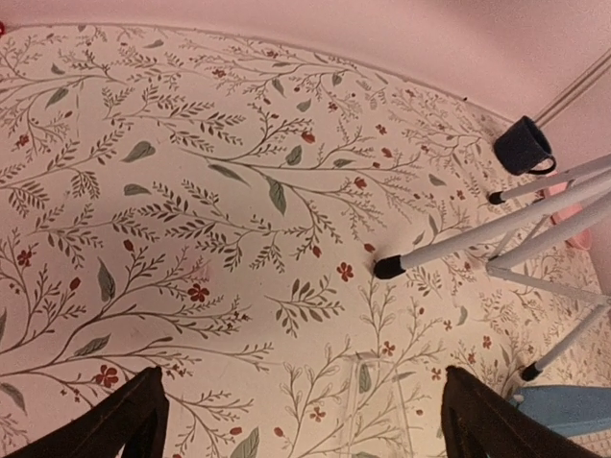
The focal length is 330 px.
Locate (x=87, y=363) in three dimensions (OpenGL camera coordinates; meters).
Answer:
(-0.145, -0.090, -0.173)

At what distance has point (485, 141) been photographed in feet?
1.758

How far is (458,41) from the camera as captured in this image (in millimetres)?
475

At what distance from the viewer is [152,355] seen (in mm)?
195

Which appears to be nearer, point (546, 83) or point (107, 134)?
point (107, 134)

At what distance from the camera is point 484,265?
375 millimetres

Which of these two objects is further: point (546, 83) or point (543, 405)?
point (546, 83)

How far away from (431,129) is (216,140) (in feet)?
1.094

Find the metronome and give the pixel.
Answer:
(571, 406)

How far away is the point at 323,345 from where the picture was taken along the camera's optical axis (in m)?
0.249

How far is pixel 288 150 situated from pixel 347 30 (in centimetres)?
26.2

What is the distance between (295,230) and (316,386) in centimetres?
13.1

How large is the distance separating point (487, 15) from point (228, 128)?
0.489 metres

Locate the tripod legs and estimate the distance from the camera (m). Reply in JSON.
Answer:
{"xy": [473, 231], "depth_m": 0.241}

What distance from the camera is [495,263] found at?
0.328m

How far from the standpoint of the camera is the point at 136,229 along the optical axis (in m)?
0.228

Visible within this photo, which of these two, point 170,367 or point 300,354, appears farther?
point 300,354

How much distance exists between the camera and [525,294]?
1.288ft

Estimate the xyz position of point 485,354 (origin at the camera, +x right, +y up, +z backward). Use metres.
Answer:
(0.202, -0.142, -0.313)
